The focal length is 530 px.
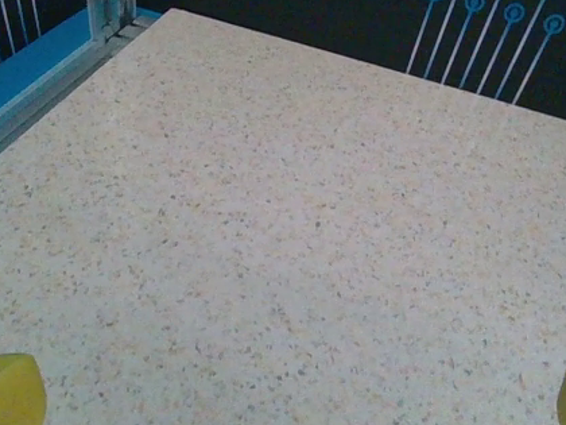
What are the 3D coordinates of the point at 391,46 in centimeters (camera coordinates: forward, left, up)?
(51.5, -10.8, 16.5)

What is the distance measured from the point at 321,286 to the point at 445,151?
0.191m

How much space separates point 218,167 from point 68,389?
0.181 meters

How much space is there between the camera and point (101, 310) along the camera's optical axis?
0.285 meters

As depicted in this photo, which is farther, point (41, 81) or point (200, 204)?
point (41, 81)

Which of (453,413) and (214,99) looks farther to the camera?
(214,99)

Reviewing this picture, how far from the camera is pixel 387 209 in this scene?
377 mm

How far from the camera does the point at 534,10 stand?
457 mm

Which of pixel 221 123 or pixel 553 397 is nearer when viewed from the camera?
pixel 553 397

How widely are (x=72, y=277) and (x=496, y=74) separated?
42.3 centimetres

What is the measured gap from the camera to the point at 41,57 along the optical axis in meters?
0.485

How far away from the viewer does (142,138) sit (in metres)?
0.391

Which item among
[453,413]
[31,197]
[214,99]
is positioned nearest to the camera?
[453,413]

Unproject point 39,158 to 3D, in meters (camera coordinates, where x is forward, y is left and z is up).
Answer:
(0.359, 0.166, 0.037)

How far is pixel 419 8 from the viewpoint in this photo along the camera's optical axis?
1.587 feet

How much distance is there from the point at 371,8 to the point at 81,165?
1.012 ft

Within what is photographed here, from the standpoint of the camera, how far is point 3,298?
0.281m

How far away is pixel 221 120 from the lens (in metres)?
0.421

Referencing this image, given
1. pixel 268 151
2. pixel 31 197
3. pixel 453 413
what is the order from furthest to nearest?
pixel 268 151
pixel 31 197
pixel 453 413

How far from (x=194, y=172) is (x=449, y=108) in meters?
0.259

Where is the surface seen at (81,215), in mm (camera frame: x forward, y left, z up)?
(330, 126, -1)

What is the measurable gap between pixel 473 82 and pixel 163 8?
335mm

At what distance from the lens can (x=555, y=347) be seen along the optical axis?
0.313 metres
